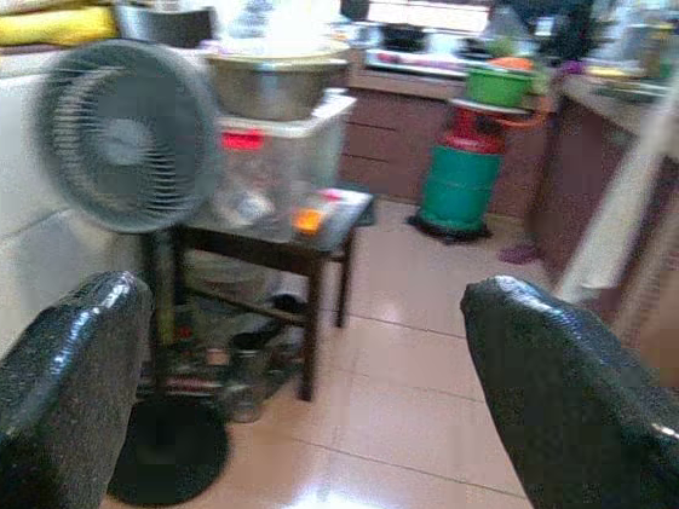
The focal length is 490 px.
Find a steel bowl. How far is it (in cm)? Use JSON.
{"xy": [269, 90], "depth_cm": 90.0}
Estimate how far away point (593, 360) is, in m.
0.066
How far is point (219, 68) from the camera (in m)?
0.913
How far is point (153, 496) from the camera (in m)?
0.921
